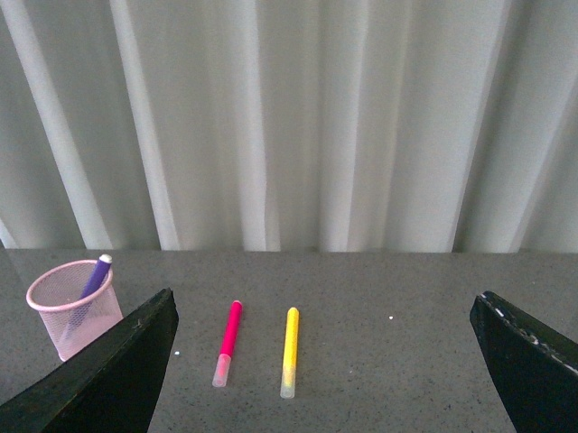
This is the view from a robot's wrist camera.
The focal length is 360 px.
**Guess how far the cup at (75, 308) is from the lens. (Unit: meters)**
0.392 m.

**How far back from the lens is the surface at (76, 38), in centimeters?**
51.0 cm.

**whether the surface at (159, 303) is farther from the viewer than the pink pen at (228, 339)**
No.

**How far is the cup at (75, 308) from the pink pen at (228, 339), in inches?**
7.1 in.

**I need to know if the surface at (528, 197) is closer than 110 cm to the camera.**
Yes.

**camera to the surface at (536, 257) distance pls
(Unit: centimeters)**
63.6 cm.

